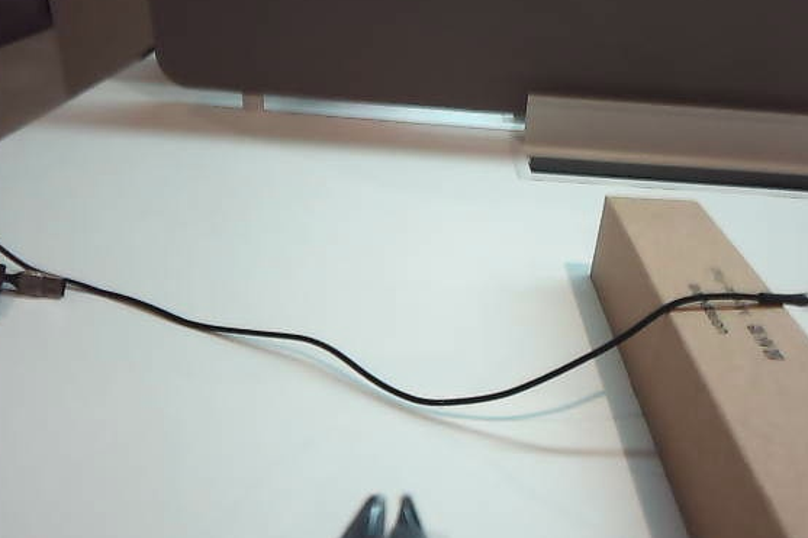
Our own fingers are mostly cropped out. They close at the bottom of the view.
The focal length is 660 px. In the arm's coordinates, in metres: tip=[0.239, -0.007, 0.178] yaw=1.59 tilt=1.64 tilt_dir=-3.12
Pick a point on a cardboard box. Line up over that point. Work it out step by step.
Cardboard box: at (788, 480)
Going straight down, the gripper lands: below the picture
Offset right in the picture ≈ 0.134 m
Offset up in the picture ≈ 0.114 m
Picture right, in the arm's axes = (cos(yaw), sin(yaw)) = (cos(1.59), sin(1.59)) = (-0.019, 1.000)
Picture up, in the arm's axes = (-sin(yaw), cos(yaw)) = (-1.000, -0.019)
Move = offset right × picture right + offset up × picture up = 0.134 × (-0.019, 1.000) + 0.114 × (-1.000, -0.019) = (-0.117, 0.132) m
Goal = tip + move = (0.239, -0.007) + (-0.117, 0.132) = (0.122, 0.125) m
Distance to move = √((-0.117)² + 0.132²) = 0.176 m
Lined up already (within 0.02 m)? 0.176 ≥ 0.02, so no
